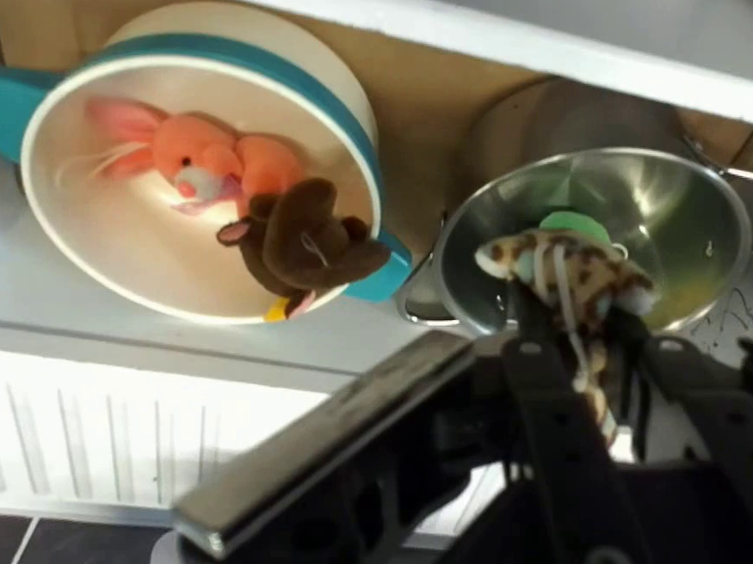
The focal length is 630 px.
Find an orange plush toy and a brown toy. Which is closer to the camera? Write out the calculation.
Orange plush toy: at (223, 165), depth ≈ 25.4 cm
Brown toy: at (311, 251), depth ≈ 22.9 cm
Compare the depths: 22.9 < 25.4
Answer: brown toy
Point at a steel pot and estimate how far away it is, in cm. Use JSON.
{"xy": [586, 150], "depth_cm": 21.6}
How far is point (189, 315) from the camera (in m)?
0.261
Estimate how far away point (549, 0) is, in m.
0.201
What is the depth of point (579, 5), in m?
0.207
